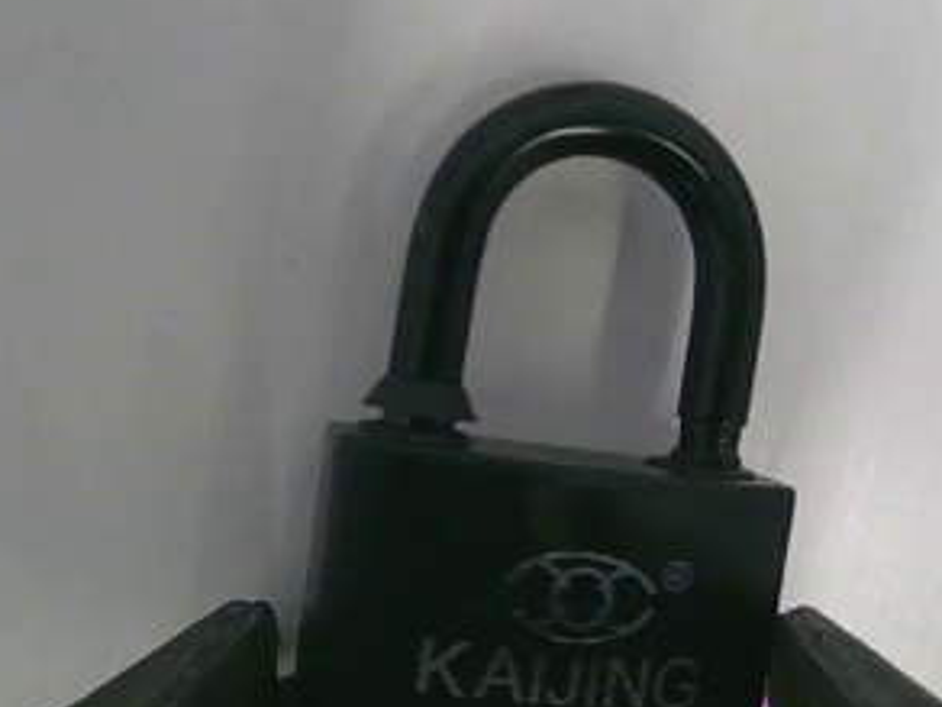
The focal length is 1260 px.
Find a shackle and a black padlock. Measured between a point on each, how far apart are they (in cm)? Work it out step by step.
Shackle: at (556, 124), depth ≈ 13.4 cm
Black padlock: at (527, 682), depth ≈ 13.1 cm
Difference in the image plane ≈ 5.9 cm
Depth difference = 13.4 − 13.1 = 0.3 cm
Distance = √(difference in the image plane² + depth difference²) = √(5.9² + 0.3²) = 5.9 cm
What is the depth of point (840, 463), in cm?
16.5
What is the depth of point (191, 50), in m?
0.135
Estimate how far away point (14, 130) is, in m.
0.132
